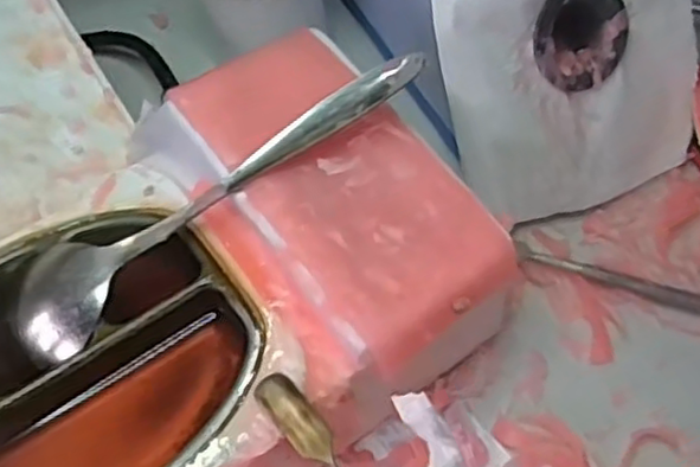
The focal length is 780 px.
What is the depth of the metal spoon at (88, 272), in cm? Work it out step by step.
Edges: (36, 362), (418, 52)
True span across the view ≈ 15.1 cm
Apparent span = √((418 − 36)² + (362 − 52)²) = 492 px
Distance from the camera = focal length × true span ÷ apparent span = 780 × 15.1 ÷ 492 = 23.9 cm
